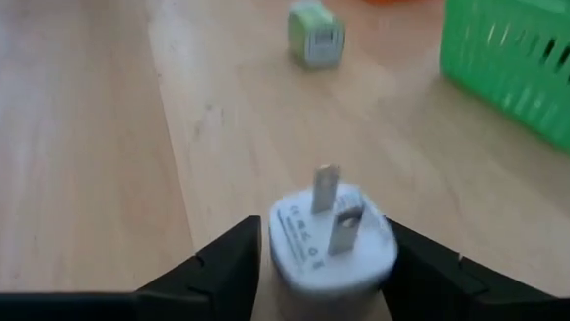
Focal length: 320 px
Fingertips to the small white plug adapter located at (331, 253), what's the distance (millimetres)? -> roughly 33 millimetres
